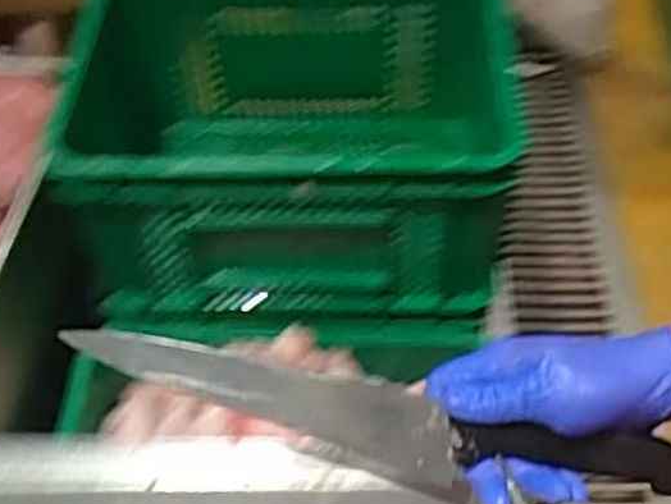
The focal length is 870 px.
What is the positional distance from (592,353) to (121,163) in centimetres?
58.8

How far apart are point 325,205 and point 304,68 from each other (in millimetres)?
388

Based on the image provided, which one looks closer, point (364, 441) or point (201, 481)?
point (364, 441)

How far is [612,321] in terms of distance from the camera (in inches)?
76.32

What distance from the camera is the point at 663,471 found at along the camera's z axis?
19.26 inches

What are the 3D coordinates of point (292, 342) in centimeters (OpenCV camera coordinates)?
(-5.2, 10.9, 104.8)

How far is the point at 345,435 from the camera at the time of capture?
507 mm

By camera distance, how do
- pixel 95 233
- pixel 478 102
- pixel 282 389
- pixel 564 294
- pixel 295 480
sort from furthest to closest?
pixel 564 294, pixel 478 102, pixel 95 233, pixel 295 480, pixel 282 389

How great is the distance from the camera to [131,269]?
40.88 inches

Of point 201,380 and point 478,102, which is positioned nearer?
point 201,380

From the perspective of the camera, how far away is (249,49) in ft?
3.999

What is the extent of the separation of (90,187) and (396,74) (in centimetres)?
52.0

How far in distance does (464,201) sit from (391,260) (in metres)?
0.130

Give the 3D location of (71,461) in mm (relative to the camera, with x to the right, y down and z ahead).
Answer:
(-175, 139, 571)

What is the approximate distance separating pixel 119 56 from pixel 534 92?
1.178 m

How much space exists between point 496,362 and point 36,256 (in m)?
0.676

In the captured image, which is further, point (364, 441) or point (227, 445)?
point (227, 445)

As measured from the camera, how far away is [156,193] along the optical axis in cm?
93.1

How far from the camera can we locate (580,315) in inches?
74.63

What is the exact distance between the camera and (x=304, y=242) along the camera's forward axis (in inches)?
39.53

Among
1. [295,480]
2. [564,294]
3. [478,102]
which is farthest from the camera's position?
[564,294]

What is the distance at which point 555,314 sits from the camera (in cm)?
183.3

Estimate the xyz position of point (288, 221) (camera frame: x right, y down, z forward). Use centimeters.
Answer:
(-5.2, -3.4, 97.4)
